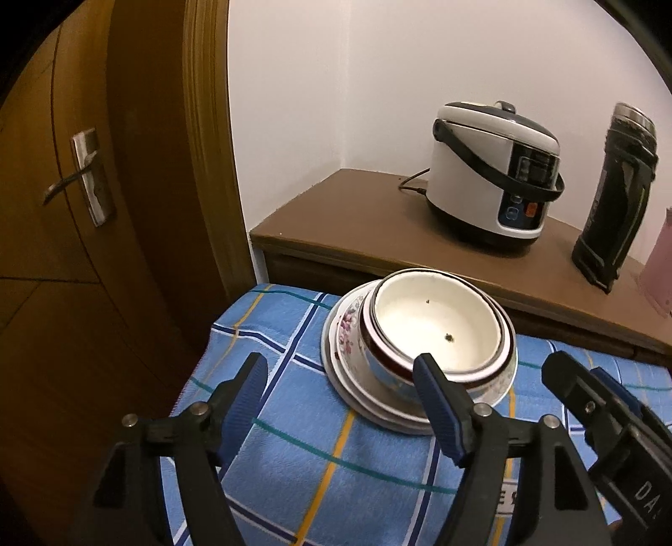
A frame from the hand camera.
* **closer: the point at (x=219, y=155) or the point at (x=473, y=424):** The point at (x=473, y=424).
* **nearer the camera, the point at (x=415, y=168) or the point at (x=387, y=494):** The point at (x=387, y=494).
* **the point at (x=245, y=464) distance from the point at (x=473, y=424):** 18 centimeters.
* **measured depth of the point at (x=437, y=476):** 16 centimeters.
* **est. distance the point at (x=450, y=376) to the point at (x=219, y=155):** 30 centimeters.
